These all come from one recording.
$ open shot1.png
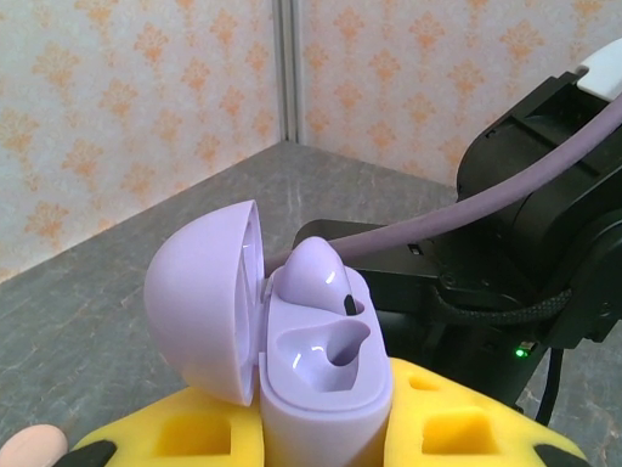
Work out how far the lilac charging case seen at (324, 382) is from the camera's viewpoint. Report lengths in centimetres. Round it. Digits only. 8
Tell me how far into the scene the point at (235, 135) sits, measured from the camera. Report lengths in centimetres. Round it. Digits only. 86
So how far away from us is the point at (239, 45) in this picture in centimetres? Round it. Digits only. 81
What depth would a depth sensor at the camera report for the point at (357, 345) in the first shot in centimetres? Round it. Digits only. 8
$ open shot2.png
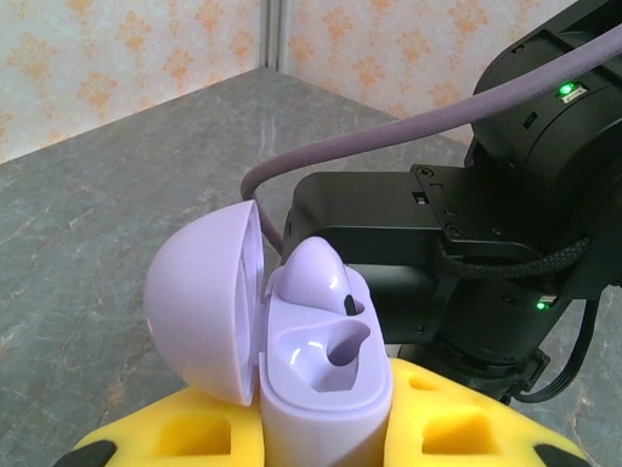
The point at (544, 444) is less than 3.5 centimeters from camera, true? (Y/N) N
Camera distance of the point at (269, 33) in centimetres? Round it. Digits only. 84
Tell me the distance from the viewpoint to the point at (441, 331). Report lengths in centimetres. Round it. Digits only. 22
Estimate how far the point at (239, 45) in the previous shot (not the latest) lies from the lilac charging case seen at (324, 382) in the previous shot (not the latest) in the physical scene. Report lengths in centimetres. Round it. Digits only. 82
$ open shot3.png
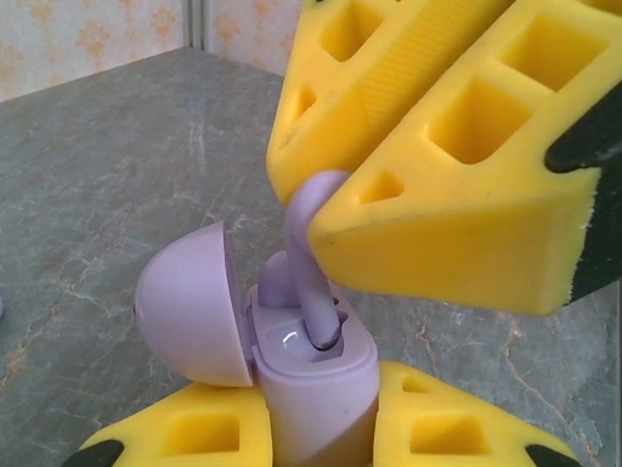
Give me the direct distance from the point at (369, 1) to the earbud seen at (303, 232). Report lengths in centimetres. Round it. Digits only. 4
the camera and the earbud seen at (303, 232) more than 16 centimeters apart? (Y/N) N
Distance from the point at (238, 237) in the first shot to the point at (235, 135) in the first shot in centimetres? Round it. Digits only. 82
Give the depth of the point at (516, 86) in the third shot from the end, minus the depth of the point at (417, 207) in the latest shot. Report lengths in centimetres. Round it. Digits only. 62
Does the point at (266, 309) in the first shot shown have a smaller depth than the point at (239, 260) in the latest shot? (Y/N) Y
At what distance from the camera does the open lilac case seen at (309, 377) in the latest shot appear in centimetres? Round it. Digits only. 7
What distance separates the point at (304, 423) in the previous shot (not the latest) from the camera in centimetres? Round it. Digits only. 6
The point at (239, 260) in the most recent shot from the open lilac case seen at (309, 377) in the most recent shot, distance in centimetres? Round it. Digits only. 34
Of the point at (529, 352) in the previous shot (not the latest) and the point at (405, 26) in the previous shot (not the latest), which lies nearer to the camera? point at (529, 352) in the previous shot (not the latest)
